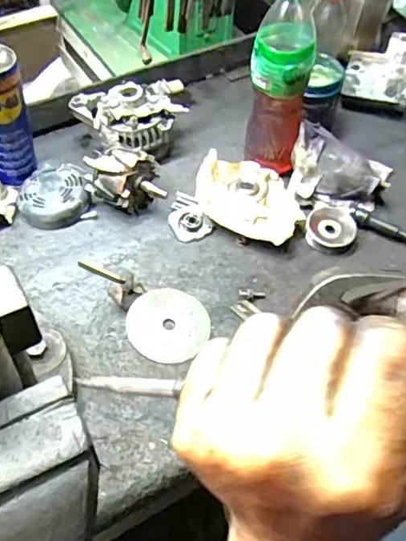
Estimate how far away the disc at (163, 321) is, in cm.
68.2
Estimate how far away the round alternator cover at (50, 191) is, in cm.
79.3
